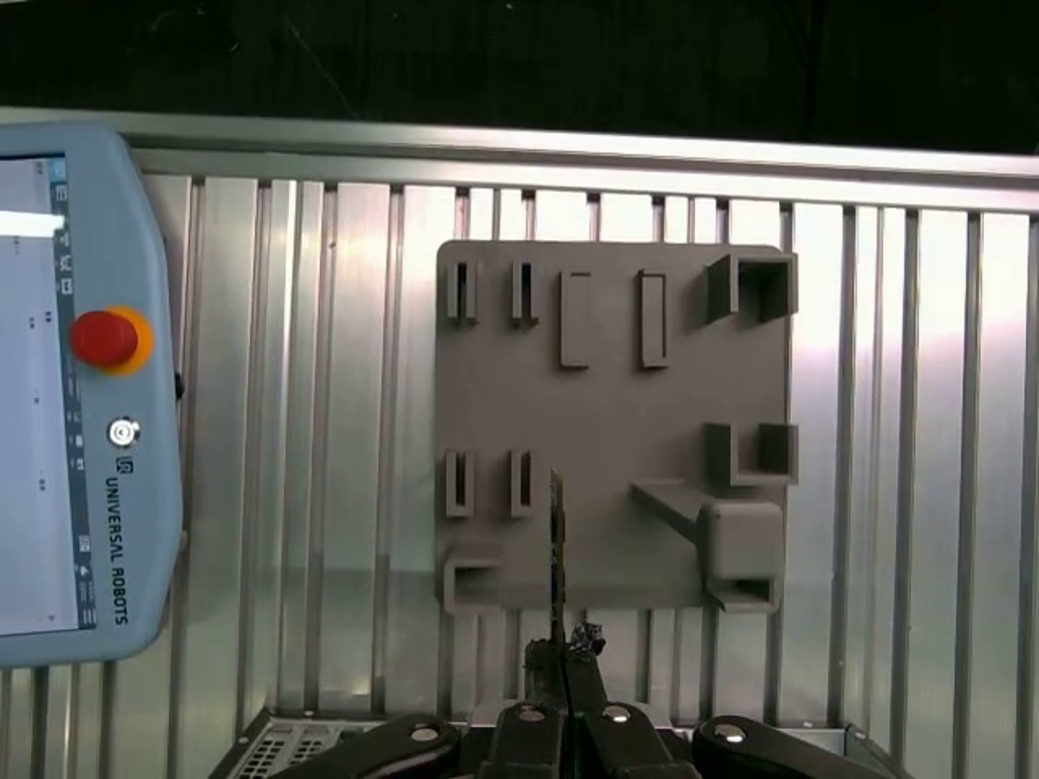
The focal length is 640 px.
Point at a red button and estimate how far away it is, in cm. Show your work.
Pixel: (103, 333)
Endpoints: (104, 312), (104, 367)
Apparent size = 367 - 312 = 55 px
Real size ≈ 2.8 cm
Distance = focal length × real size / apparent size = 640 × 2.8 / 55 = 32.6 cm
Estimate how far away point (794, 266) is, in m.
0.344
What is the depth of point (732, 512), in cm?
24.2
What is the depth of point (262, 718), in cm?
36.0
